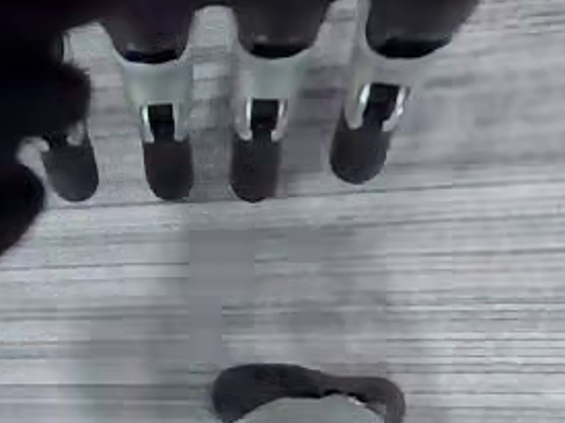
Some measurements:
Q1. For this image, determine the depth of the point at x=109, y=15.
A1. 78 millimeters

Q2. For this image, determine the depth of the point at x=407, y=385.
A2. 607 millimeters

Q3. For this image, determine the depth of the point at x=399, y=173.
A3. 608 millimeters

Q4. For this image, determine the depth of the point at x=116, y=290.
A4. 623 millimeters

Q5. For this image, determine the depth of the point at x=42, y=243.
A5. 628 millimeters

Q6. For this image, determine the depth of the point at x=23, y=306.
A6. 629 millimeters

Q7. Quick check: how far is the point at x=109, y=15 from the point at x=23, y=306?
A7. 615 millimeters

Q8. Estimate the camera's range to the point at x=459, y=124.
A8. 606 millimeters

